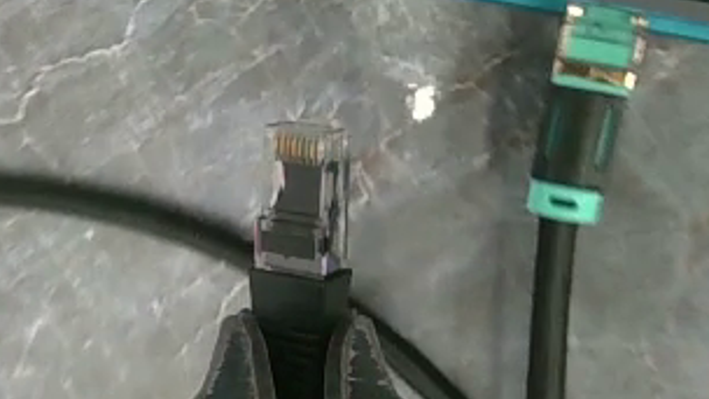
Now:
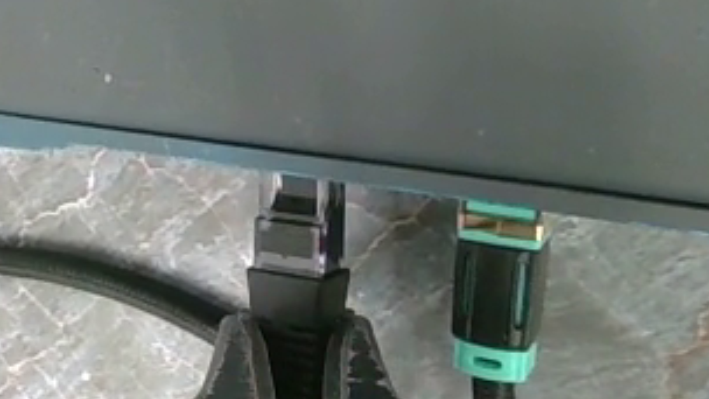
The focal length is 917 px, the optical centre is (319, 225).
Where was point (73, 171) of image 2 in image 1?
[110, 16]
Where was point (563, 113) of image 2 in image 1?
out of view
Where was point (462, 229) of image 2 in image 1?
[556, 74]
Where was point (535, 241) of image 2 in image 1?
[623, 87]
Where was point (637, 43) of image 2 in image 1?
out of view
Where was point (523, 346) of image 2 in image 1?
[599, 187]
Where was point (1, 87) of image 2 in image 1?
out of view
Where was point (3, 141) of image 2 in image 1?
out of view
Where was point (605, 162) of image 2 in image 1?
out of view
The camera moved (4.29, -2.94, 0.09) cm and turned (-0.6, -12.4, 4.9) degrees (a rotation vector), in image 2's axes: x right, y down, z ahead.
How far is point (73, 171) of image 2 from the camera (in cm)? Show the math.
Match in image 1: (110, 16)
Lens distortion: small
With the camera's turn undone = (110, 16) rotated by (0.6, 12.4, -4.9) degrees = (295, 21)
Shift in x = 295 - 73 = 222 px
Pixels from centre = 295 - 319 = -24 px
Depth = (focal length · move right - pixels from centre · move ahead) / shift = (917 · 4.29 - (-24) · 0.09) / 222 = (3933.93 - (-2.16)) / 222 = 3936.09 / 222 = 17.7 cm
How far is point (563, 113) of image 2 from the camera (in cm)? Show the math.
Match in image 1: out of view, so can't triangulate
Depth ≈ 9.4 cm
